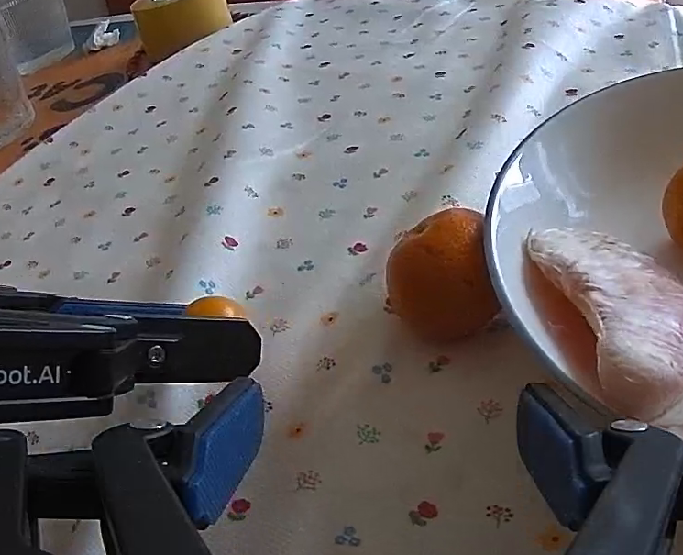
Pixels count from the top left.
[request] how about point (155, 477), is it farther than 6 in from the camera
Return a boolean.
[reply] false
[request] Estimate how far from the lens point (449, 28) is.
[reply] Its depth is about 44.1 cm.
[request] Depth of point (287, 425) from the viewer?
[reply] Roughly 21.3 cm.
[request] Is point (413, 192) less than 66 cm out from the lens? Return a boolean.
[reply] true
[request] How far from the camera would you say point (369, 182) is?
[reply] Depth: 31.1 cm.
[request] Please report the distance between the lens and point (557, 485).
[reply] About 9.7 cm from the camera.
